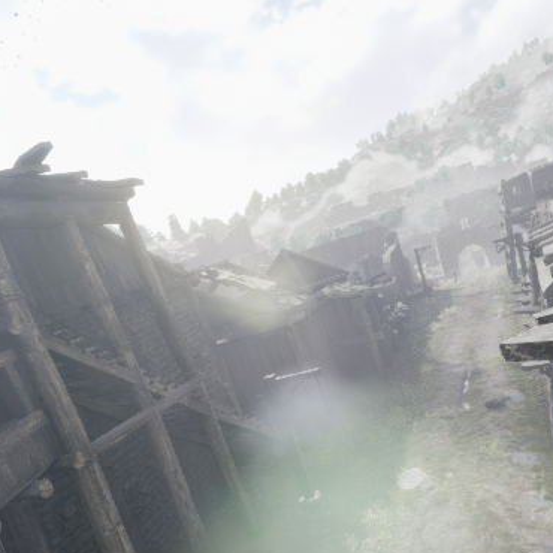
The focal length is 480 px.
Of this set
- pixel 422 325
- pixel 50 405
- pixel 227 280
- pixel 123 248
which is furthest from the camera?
pixel 422 325

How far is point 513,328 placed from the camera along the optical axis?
26.7m

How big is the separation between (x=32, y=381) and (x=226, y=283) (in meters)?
14.0

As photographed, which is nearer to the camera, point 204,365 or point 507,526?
point 507,526

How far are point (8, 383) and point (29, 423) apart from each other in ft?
2.70

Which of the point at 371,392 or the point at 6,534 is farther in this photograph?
the point at 371,392

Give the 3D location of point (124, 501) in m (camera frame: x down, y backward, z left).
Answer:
(6.01, -12.01, 4.04)

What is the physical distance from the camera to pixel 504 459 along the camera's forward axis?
13.4 meters

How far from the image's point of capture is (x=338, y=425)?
20.4 m

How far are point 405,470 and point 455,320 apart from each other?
19.3 m

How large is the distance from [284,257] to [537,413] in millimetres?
21338

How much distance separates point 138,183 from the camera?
1222 cm

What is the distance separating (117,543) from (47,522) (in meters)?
2.37

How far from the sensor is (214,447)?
1331 cm

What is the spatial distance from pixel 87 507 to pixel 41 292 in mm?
5841

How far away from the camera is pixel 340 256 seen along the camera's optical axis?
6823 cm

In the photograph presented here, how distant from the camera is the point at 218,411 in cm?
1385

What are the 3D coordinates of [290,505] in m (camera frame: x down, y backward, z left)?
(7.53, -14.67, -0.46)

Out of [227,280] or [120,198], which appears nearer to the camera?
[120,198]

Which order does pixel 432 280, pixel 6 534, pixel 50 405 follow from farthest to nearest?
1. pixel 432 280
2. pixel 6 534
3. pixel 50 405

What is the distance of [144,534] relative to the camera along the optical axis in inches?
490

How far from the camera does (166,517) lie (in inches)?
530

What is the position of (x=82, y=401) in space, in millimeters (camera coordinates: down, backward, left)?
(3263, -12003, 4976)
